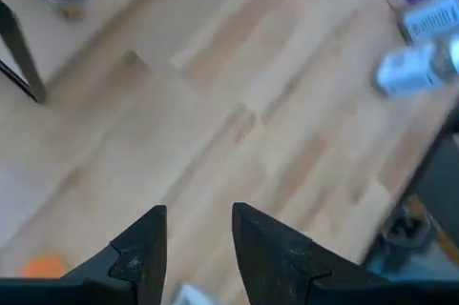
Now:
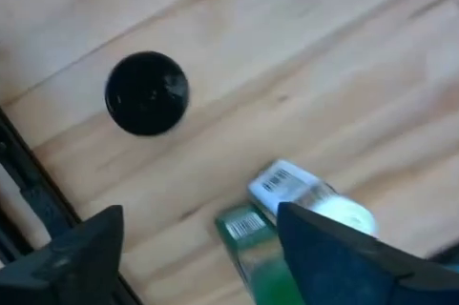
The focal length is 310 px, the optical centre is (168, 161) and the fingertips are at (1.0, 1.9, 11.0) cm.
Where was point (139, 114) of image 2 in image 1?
out of view
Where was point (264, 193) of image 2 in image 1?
out of view
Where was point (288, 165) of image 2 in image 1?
[190, 290]
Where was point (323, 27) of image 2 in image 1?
[175, 170]
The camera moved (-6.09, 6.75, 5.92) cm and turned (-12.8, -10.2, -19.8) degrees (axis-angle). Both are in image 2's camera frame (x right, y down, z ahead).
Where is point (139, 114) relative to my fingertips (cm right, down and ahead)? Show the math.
Match in image 1: out of view, so can't triangulate
Depth by eye ≈ 16.7 cm
Right of the camera = (x − centre x) × depth ÷ focal length = (139 − 168) × 16.7 ÷ 310 = -1.6 cm
Down from the camera = (y − centre y) × depth ÷ focal length = (114 − 161) × 16.7 ÷ 310 = -2.5 cm
From the fingertips = (right, down, depth) − fingertips = (-1.6, -2.5, 16.7) − (1.0, 1.9, 11.0) = (-2.6, -4.4, 5.7) cm
Would the fingertips close on that exact spot? no
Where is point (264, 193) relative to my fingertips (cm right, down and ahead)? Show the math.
Match in image 1: out of view, so can't triangulate
Depth by eye ≈ 26.4 cm
Right of the camera = (x − centre x) × depth ÷ focal length = (264 − 168) × 26.4 ÷ 310 = 8.2 cm
Down from the camera = (y − centre y) × depth ÷ focal length = (193 − 161) × 26.4 ÷ 310 = 2.7 cm
From the fingertips = (right, down, depth) − fingertips = (8.2, 2.7, 26.4) − (1.0, 1.9, 11.0) = (7.2, 0.8, 15.4) cm
Would the fingertips close on that exact spot? no
